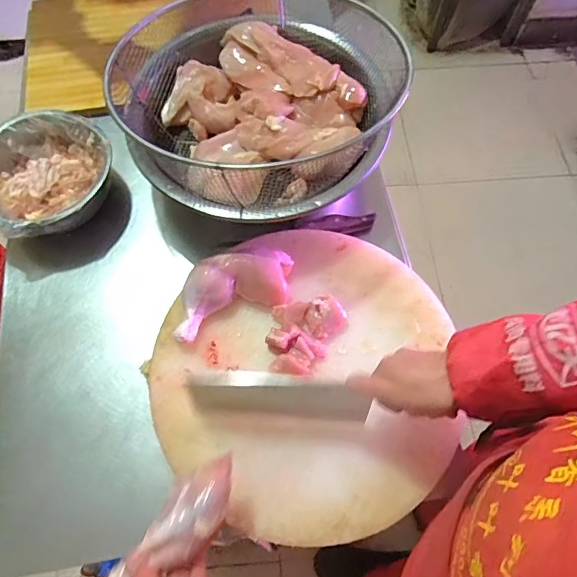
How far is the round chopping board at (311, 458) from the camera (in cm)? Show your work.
Edges: (151, 416), (464, 416)
Real span ≈ 41.3 cm
Apparent span = 464 - 151 = 313 px
Focal length ≈ 460 px
Distance from the camera = focal length * real span / apparent span = 460 * 41.3 / 313 = 60.7 cm
